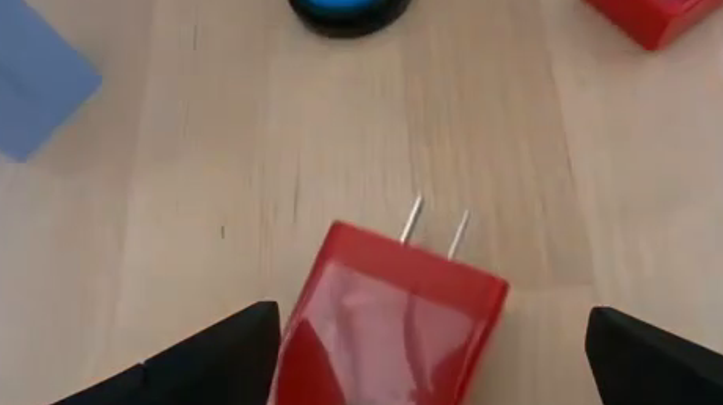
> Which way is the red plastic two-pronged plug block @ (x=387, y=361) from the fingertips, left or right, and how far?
Left by 9 mm.
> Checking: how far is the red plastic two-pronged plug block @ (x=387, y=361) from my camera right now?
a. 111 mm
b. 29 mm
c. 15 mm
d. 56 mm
a
